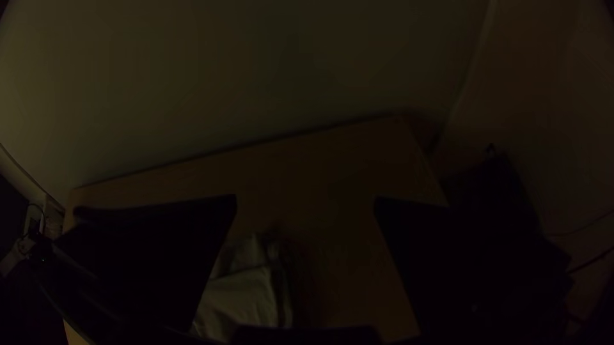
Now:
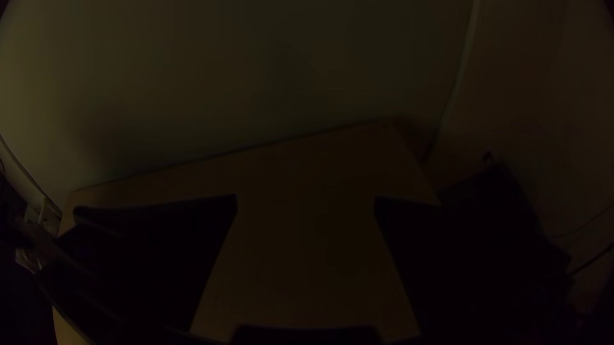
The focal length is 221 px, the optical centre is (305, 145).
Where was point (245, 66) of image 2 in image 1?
[252, 59]
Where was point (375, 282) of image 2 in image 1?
[384, 283]
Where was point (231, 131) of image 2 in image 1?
[236, 125]
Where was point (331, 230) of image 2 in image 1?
[343, 231]
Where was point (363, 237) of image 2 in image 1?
[374, 239]
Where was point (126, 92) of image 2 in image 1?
[123, 89]
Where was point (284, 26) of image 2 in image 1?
[295, 17]
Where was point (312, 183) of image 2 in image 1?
[323, 182]
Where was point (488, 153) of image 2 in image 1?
[492, 145]
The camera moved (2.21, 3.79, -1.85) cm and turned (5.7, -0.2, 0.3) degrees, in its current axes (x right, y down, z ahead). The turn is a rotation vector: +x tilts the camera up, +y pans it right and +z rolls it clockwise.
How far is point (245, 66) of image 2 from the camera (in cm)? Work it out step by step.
In image 1: (252, 59)
Lens distortion: too large to triangulate
Estimated depth: about 39.9 cm
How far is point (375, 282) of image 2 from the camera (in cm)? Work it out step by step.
In image 1: (384, 283)
Lens distortion: too large to triangulate
Estimated depth: about 29.0 cm
